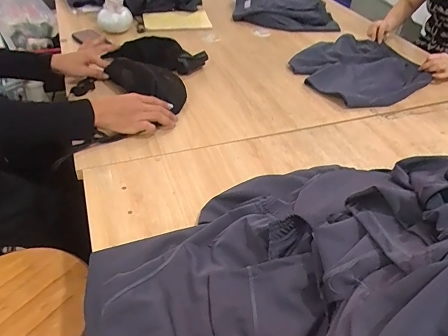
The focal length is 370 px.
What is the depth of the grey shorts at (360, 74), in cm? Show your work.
Endpoints: (288, 62), (431, 80)
Real size ≈ 43.8 cm
Apparent size = √((431 - 288)² + (80 - 62)²) = 144 px
Depth = focal length · real size / apparent size = 370 · 43.8 / 144 = 112.5 cm
